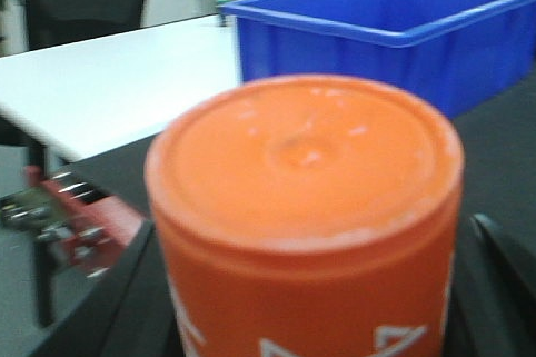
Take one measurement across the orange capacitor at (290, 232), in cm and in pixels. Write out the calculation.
Real span ≈ 4.1 cm
Edge pixels: (157, 232), (455, 232)
Span in pixels = 455 - 157 = 298 px
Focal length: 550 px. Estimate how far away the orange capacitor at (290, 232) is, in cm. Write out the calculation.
Distance from the camera = focal length * real span / span in pixels = 550 * 4.1 / 298 = 7.6 cm
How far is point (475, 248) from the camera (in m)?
0.10
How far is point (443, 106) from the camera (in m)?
0.83
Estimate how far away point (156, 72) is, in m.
1.23
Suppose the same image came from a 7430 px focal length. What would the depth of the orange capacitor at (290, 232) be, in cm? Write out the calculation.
Distance from the camera = focal length * real span / span in pixels = 7430 * 4.1 / 298 = 102.2 cm
